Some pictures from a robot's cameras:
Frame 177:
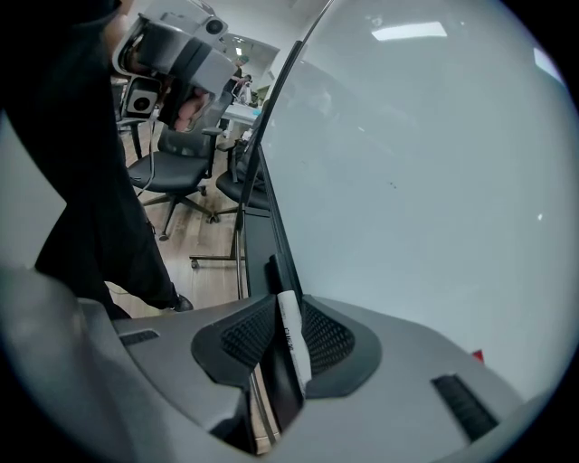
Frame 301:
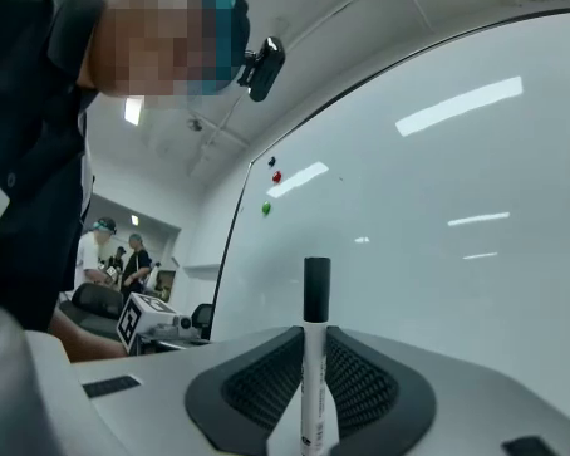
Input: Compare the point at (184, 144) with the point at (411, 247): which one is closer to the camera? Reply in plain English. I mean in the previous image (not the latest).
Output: Should be the point at (411, 247).
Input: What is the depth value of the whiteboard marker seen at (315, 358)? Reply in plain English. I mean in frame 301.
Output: It's 10.1 centimetres away.
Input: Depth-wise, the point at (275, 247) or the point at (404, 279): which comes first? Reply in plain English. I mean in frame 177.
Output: The nearer one is the point at (404, 279).
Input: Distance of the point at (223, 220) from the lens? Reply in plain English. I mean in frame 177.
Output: Estimated at 115.0 centimetres.
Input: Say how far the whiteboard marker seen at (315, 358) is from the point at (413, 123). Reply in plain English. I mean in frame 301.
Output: 30.5 centimetres
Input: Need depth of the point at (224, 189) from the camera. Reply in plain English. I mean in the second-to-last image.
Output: 80.6 centimetres or so.
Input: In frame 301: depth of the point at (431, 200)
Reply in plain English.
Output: 16.7 centimetres from the camera.
